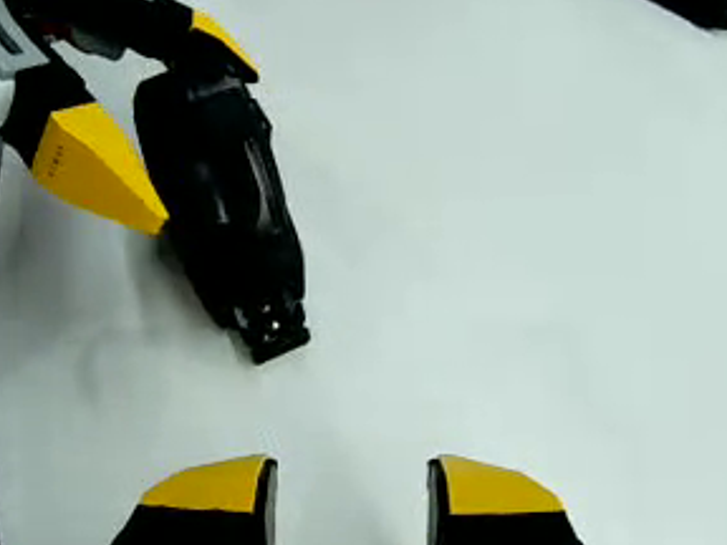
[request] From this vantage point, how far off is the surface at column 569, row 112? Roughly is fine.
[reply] 0.29 m from the camera.
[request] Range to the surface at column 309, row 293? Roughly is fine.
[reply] It's 0.22 m away.
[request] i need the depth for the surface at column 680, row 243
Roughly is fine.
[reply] Around 0.23 m.
